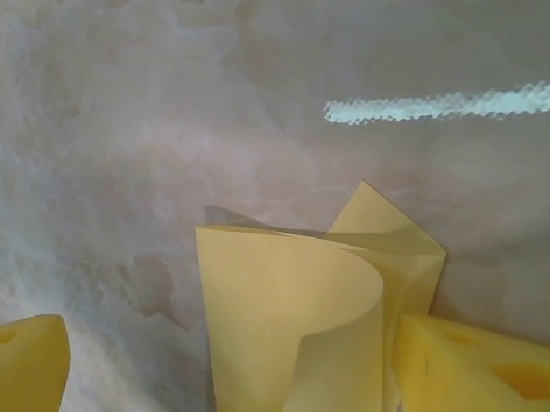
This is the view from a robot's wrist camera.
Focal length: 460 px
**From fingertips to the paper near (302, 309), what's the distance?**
Around 1.2 inches

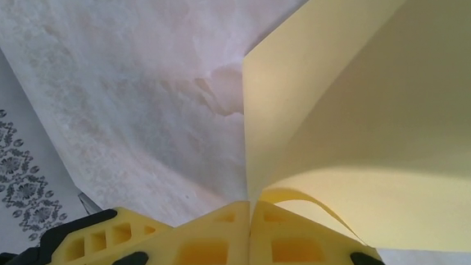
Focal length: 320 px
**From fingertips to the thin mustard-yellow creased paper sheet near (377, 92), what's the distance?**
Around 2.0 inches

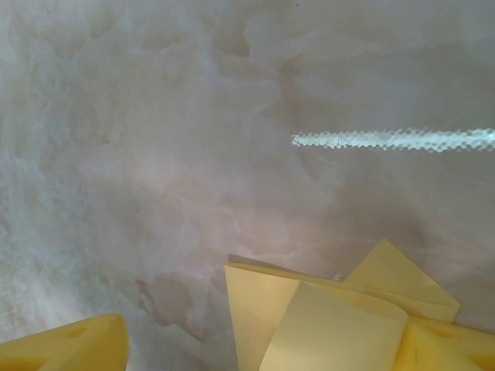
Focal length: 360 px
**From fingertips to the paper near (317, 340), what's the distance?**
Around 0.6 inches

